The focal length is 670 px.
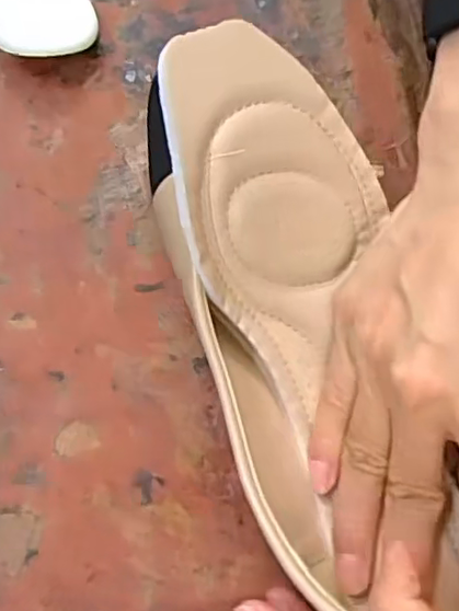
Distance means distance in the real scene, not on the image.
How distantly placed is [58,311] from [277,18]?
0.595ft

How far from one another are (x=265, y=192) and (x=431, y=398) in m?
0.088

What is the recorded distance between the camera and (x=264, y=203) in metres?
0.241

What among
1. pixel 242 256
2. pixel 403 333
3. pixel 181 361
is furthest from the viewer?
pixel 181 361

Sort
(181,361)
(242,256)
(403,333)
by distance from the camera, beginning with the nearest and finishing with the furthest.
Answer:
(403,333)
(242,256)
(181,361)

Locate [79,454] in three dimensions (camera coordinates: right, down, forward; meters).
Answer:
(-0.059, 0.059, 0.268)

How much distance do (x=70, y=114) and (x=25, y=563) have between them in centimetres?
19.0

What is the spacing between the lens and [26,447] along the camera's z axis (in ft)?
0.877

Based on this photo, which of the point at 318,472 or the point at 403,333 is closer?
the point at 403,333

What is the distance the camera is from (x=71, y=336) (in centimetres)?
27.9

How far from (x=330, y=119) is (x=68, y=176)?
4.77 inches

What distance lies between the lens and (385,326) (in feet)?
0.746

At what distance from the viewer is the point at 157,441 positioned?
0.273 metres

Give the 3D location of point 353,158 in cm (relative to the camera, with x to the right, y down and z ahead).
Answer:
(4.6, -5.5, 25.0)

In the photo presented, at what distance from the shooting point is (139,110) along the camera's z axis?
0.309 meters

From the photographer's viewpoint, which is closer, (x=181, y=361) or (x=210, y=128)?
(x=210, y=128)

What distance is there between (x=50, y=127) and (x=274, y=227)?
124 mm

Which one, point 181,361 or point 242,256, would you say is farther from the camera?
point 181,361

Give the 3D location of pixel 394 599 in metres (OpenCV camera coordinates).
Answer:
(0.046, 0.082, 0.201)

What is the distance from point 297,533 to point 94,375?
0.098 meters

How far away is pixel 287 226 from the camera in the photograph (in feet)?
0.811

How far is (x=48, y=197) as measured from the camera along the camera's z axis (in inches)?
11.52

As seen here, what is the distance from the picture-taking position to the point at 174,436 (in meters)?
0.275
